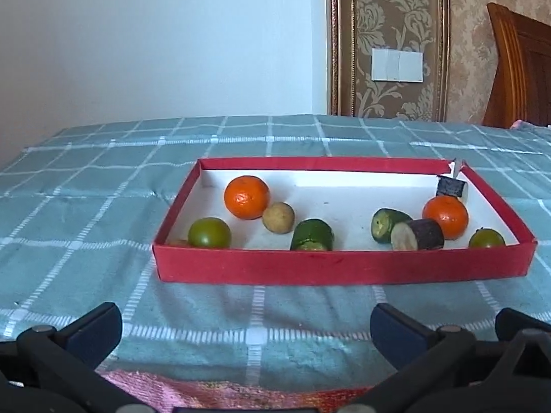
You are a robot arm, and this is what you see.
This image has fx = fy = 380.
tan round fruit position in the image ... column 278, row 218
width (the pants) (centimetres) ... pants not visible
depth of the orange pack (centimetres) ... orange pack not visible
